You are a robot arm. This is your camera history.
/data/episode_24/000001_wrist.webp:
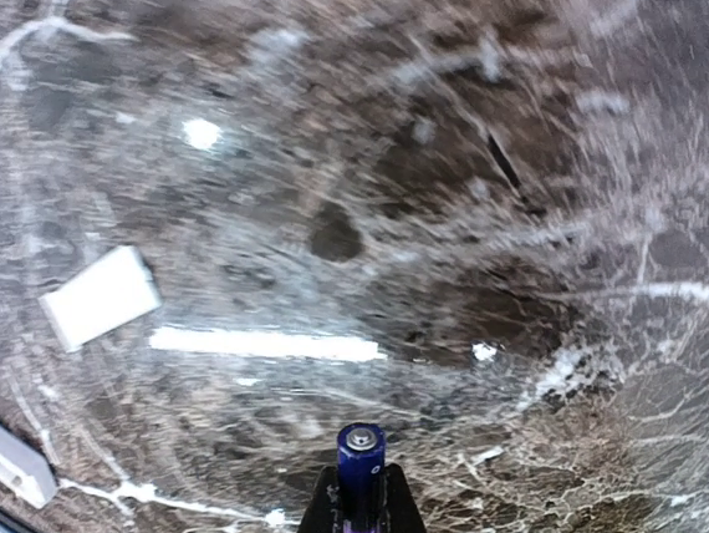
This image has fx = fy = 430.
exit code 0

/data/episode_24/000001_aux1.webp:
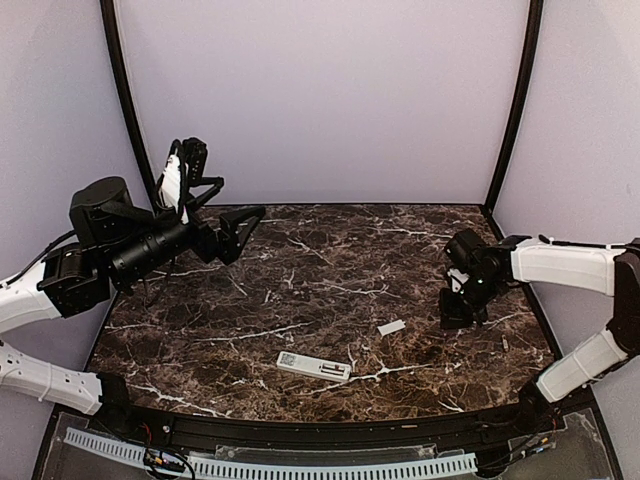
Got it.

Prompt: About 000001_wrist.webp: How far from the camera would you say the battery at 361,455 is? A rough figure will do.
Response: 79 millimeters

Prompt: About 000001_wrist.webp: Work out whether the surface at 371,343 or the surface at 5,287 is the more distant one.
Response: The surface at 5,287

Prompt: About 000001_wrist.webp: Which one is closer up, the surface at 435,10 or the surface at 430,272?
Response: The surface at 435,10

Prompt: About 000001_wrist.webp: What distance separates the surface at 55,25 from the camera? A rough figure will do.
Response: 113 millimeters

